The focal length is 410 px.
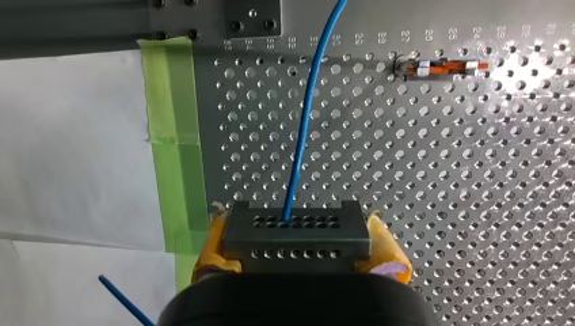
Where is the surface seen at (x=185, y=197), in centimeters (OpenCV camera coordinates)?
(-10.8, 2.4, 42.2)

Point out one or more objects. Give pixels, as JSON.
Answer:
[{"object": "dark connector", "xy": [296, 230]}]

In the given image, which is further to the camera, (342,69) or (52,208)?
(52,208)

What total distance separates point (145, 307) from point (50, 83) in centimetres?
25.9

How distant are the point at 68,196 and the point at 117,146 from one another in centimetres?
8.5

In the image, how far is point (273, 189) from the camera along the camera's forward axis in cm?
40.8

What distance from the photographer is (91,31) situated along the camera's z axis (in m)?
0.397

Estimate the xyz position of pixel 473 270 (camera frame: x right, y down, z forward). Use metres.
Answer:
(0.183, 0.096, 0.407)

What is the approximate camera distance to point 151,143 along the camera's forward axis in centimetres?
41.1

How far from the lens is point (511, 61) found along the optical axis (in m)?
0.355

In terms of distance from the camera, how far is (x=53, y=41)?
1.323 ft

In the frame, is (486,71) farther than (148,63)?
No

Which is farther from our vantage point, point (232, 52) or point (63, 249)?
point (63, 249)

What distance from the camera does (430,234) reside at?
40.2 cm

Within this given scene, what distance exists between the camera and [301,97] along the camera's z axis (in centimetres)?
38.3

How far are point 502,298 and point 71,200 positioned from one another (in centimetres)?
46.0

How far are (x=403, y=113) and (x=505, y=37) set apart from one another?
0.103 metres

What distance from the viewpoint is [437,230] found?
400mm
